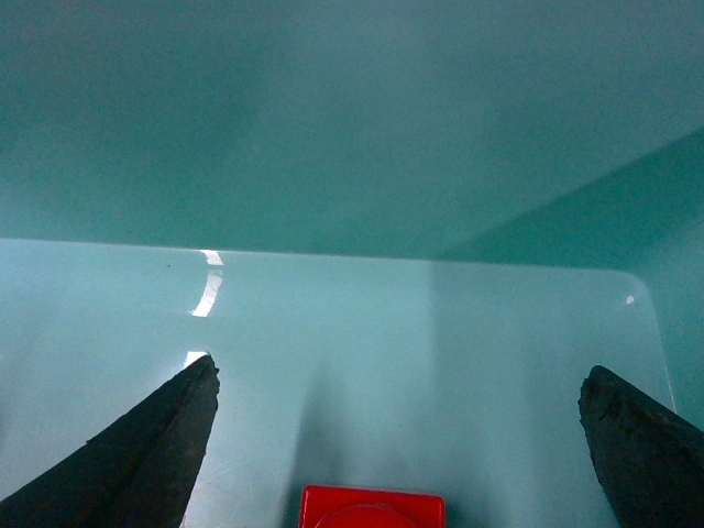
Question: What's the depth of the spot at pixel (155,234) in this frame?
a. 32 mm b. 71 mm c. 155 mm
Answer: c

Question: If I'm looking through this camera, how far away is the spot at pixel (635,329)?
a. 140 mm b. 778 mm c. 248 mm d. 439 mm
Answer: a

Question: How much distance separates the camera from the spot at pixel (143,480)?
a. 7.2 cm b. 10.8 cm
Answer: a

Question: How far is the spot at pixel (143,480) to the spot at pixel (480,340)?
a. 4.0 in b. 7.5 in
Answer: a

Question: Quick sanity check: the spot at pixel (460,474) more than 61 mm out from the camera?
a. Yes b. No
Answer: a

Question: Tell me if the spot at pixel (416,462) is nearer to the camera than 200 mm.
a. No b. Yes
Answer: b

